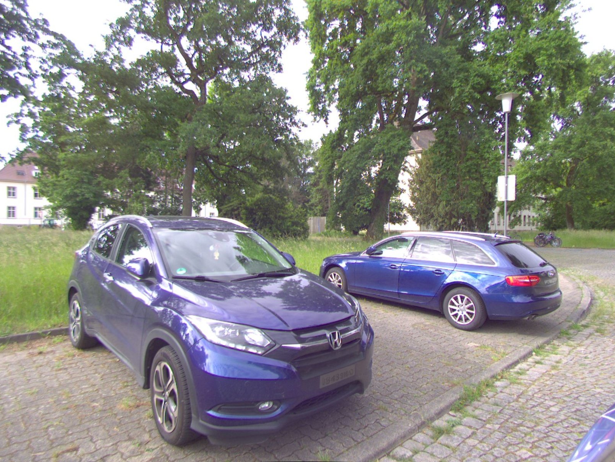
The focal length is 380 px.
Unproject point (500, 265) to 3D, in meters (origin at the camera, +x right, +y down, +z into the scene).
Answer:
(2.86, 0.49, 5.66)

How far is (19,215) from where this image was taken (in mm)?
76296

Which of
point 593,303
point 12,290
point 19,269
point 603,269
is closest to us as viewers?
point 12,290

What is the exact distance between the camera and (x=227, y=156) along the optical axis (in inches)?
1045

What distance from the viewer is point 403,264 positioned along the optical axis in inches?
265

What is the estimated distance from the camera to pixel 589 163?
1699 inches

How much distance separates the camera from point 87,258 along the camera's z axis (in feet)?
14.7

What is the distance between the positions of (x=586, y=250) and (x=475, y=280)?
23364mm

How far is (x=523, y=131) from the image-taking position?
28.8 meters

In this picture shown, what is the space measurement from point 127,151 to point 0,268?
13317 mm

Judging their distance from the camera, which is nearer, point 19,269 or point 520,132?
point 19,269

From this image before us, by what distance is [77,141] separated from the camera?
131ft

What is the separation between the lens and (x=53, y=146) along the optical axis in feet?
139

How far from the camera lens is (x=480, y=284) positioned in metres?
5.68

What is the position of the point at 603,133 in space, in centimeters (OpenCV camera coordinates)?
(3446, -1084, 4424)

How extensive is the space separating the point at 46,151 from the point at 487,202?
4930 centimetres

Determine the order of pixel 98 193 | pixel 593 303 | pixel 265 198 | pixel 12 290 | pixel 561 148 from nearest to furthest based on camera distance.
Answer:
pixel 12 290, pixel 593 303, pixel 265 198, pixel 98 193, pixel 561 148

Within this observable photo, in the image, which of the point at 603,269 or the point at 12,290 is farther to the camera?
the point at 603,269

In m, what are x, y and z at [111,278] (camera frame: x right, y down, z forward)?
(-1.89, 0.44, 3.69)

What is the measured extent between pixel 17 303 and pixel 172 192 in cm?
3989

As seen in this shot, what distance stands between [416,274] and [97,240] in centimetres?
482

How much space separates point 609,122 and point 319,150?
41816 mm

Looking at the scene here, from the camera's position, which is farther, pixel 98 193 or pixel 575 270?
pixel 98 193
